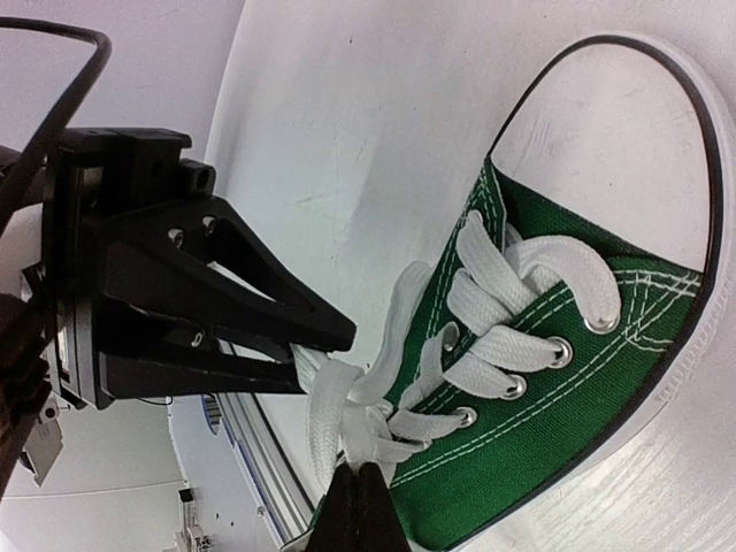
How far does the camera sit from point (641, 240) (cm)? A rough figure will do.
Approx. 8 centimeters
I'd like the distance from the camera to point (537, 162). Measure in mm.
Approx. 96 millimeters
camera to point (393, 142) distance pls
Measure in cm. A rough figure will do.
Approx. 21 centimeters
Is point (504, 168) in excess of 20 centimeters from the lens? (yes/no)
No
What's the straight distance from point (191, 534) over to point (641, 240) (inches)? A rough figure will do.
Approx. 37 inches
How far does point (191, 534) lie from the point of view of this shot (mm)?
Approx. 690 millimeters
